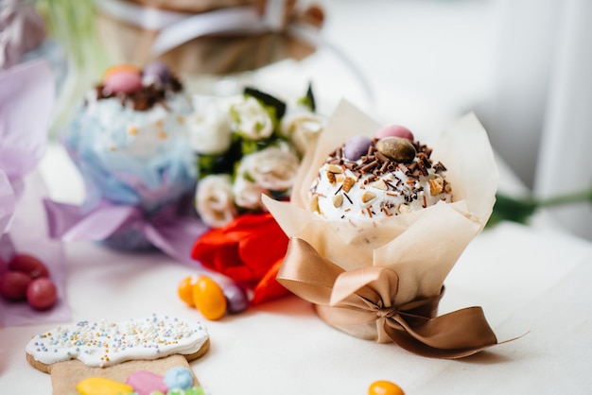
The estimated width of the white flower bouquet is 115 mm.
Side to side, the width of the easter cake seen at <134, 147> is about 88 mm.
Between the white flower bouquet and the paper cone wrapping, the object deeper in the scene is the white flower bouquet.
Taking its longest dimension, the easter cake seen at <134, 147> measures about 129 mm.
The easter cake seen at <134, 147> is at a depth of 691 mm.
